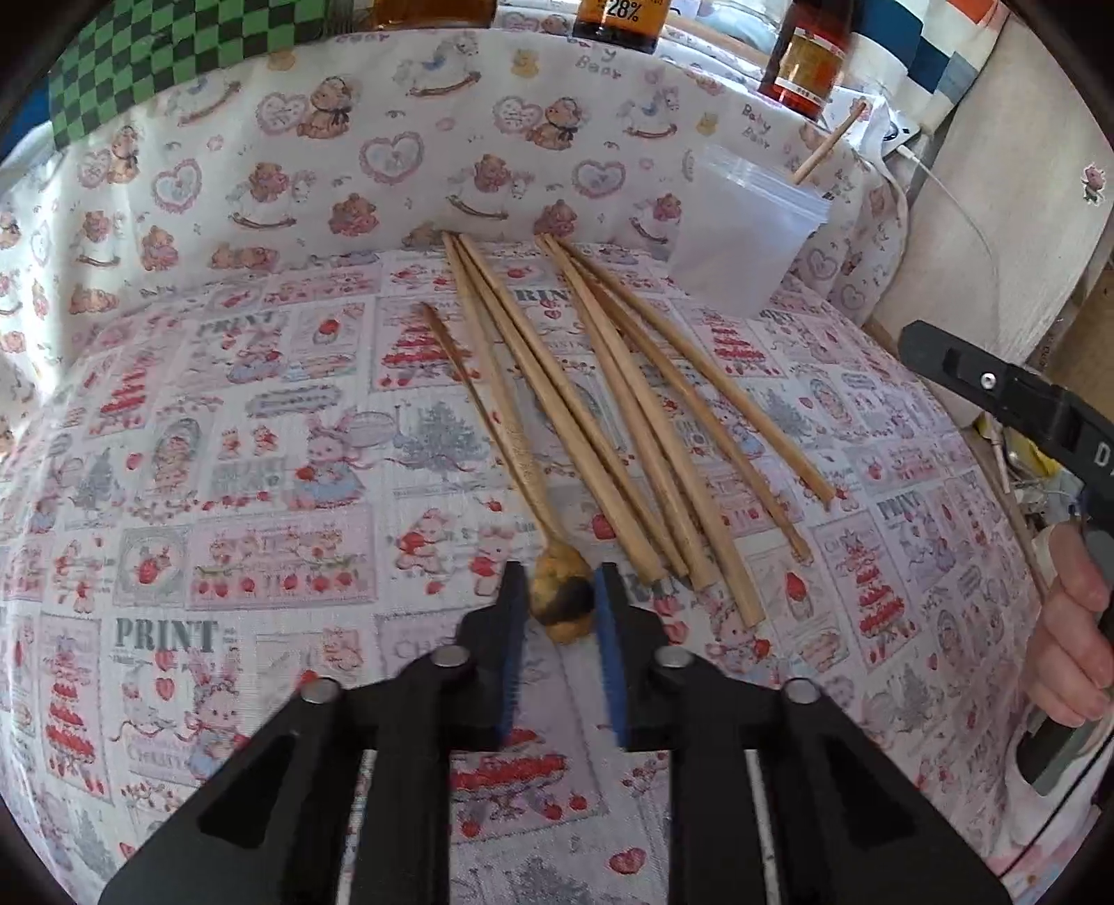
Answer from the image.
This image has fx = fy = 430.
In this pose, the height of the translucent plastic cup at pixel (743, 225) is 3.8 inches.
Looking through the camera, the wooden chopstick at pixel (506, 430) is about 6.6 inches away.
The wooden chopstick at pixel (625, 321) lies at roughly 8.3 inches from the camera.
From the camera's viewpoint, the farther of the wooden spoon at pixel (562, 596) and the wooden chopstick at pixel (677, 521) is the wooden chopstick.
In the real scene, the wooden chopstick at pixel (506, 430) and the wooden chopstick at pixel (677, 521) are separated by 2.9 inches, point to point.
